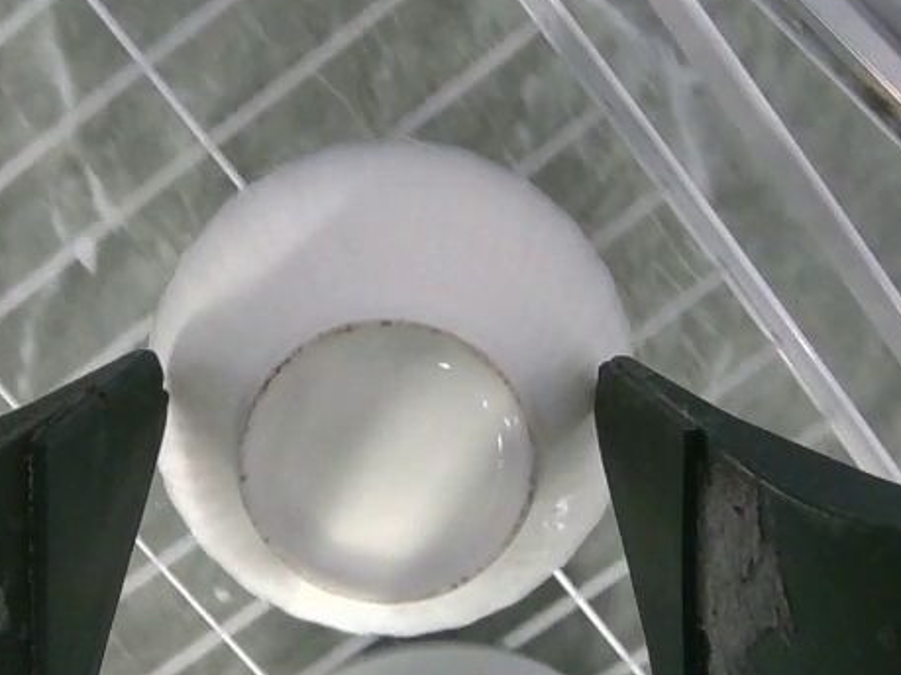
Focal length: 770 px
Facing the same way as the lens, would the dish rack at x=55, y=28 be off to your left or right?

left

If the robot turned its wrist camera as little as possible so that the dish rack at x=55, y=28 just slipped out of view, would it turn left or right?

right

